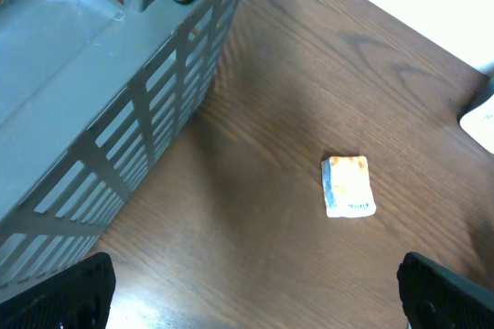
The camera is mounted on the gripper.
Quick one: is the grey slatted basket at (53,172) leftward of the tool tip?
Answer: yes
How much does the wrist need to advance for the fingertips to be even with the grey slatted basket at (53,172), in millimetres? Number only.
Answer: 32
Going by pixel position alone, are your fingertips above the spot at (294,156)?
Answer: no
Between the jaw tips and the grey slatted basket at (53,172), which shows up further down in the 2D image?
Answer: the jaw tips
